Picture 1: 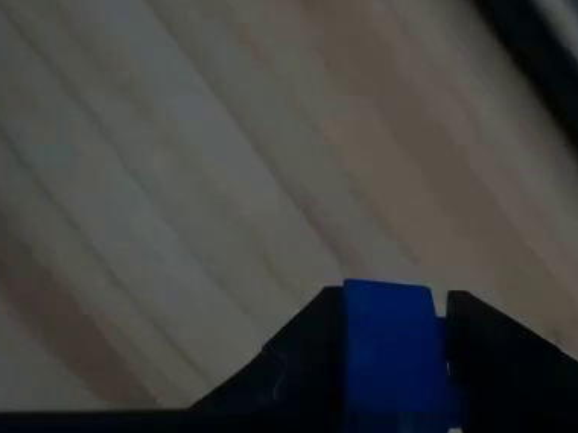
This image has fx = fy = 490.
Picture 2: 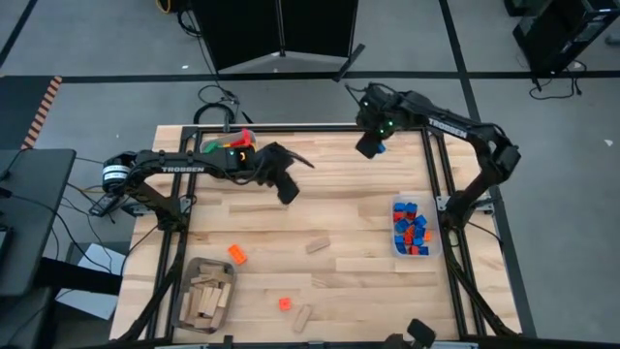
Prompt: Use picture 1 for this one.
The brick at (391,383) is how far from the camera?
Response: about 0.085 m

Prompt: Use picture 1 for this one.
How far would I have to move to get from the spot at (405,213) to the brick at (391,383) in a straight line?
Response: about 0.166 m

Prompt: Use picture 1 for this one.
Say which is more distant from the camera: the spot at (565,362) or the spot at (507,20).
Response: the spot at (507,20)

